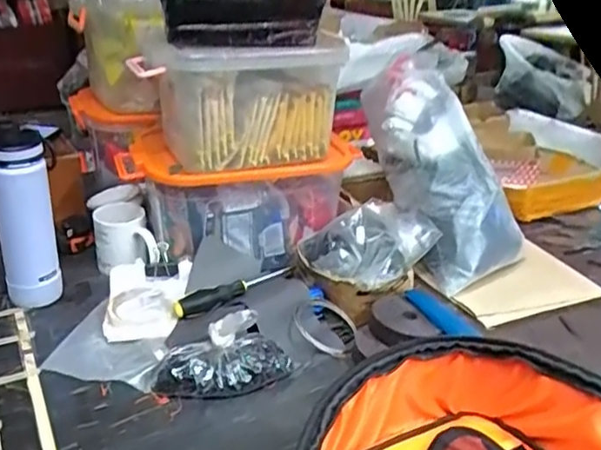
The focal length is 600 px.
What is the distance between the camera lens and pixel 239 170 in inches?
34.00

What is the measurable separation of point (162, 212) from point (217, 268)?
12.4cm

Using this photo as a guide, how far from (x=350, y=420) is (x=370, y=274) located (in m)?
0.262

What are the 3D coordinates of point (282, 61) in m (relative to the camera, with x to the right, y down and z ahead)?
(-0.026, -0.232, 0.848)

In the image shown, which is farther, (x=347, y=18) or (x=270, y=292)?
(x=347, y=18)

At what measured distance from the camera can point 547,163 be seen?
126.8 cm

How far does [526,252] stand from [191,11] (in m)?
0.613

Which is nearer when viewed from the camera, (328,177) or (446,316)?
(446,316)

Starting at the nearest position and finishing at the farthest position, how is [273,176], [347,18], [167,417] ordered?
[167,417]
[273,176]
[347,18]

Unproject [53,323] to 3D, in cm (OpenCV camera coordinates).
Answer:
(-34.7, 13.9, 82.5)

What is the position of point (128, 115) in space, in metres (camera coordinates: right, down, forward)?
(-0.311, -0.199, 1.066)

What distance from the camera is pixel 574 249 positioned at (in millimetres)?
1045

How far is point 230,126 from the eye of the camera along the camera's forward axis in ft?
2.758

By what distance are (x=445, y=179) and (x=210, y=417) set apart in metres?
0.497

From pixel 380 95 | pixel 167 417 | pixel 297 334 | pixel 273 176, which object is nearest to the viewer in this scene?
pixel 167 417

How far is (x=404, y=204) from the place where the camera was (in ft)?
3.164

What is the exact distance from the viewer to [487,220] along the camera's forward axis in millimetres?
909

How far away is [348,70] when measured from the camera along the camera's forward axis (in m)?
1.088

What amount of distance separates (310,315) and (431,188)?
0.904ft

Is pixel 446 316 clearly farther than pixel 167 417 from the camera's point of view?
Yes

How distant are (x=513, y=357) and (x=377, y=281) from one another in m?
0.224

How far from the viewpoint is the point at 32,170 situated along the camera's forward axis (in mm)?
752

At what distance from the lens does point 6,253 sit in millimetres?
852
